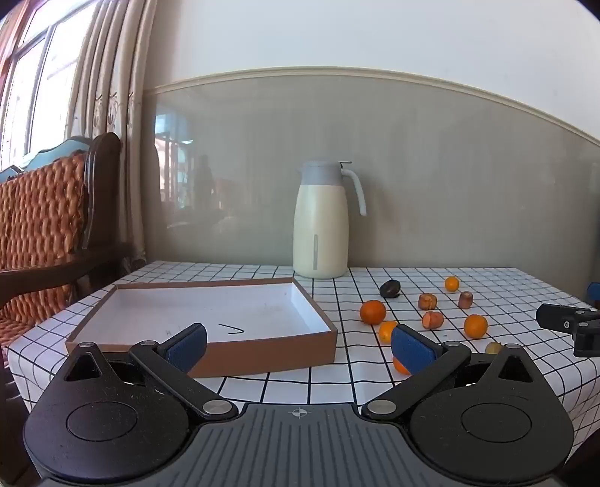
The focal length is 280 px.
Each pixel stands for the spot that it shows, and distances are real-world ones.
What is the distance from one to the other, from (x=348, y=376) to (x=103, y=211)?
2.471 ft

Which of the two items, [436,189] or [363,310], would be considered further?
[436,189]

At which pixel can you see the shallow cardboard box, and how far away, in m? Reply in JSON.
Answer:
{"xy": [319, 346], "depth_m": 0.312}

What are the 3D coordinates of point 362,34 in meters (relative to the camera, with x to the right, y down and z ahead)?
(0.191, -0.685, 0.639)

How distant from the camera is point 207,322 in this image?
1.349 feet

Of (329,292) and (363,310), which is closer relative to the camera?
(363,310)

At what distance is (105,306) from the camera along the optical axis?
36.2 cm

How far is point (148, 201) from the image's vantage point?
2.538ft

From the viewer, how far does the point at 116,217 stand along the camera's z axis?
28.11 inches

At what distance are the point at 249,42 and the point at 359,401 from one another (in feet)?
3.06

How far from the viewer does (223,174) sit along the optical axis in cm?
74.6

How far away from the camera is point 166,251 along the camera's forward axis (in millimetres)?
803

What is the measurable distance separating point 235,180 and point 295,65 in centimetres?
38.9

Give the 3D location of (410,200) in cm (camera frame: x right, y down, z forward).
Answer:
(30.8, -16.2, 72.9)

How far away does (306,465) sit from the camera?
0.139ft

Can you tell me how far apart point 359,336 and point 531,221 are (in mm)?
809

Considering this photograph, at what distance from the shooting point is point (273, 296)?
1.628 ft

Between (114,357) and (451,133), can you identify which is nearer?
(114,357)
